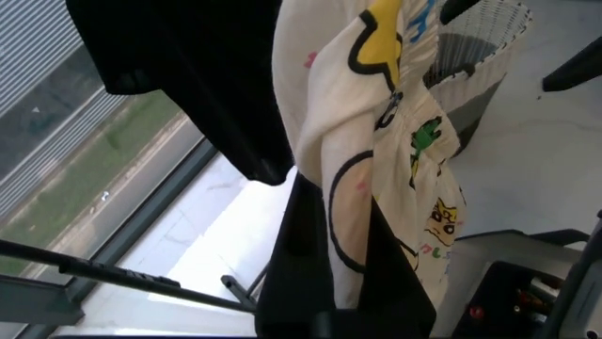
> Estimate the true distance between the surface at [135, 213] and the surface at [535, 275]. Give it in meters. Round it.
1.7 m
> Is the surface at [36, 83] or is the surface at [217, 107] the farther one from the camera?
the surface at [36, 83]
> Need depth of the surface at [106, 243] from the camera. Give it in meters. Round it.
1.6 m
